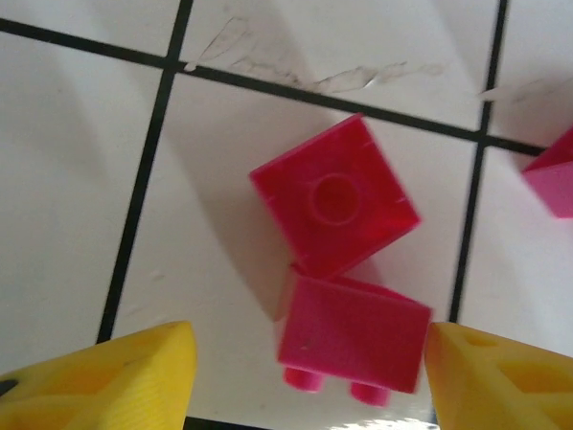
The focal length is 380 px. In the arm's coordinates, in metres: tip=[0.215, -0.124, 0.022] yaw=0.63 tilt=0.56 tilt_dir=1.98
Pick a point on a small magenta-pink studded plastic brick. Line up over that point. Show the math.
Small magenta-pink studded plastic brick: pixel (570, 176)
Where the gripper would land: (301, 324)
Error right in the picture ≈ 0.073 m
Error up in the picture ≈ 0.041 m
Picture right, in the arm's axes = (cos(yaw), sin(yaw)) = (cos(0.63), sin(0.63)) = (0.808, 0.589)
Picture up, in the arm's axes = (-sin(yaw), cos(yaw)) = (-0.589, 0.808)
Move = error right · picture right + error up · picture up = 0.073 · (0.808, 0.589) + 0.041 · (-0.589, 0.808) = (0.035, 0.076) m
New position = tip + move = (0.215, -0.124) + (0.035, 0.076) = (0.250, -0.048) m
Distance to move = √(0.035² + 0.076²) = 0.084 m
Lined up to begin with (within 0.02 m)? 0.084 ≥ 0.02, so no
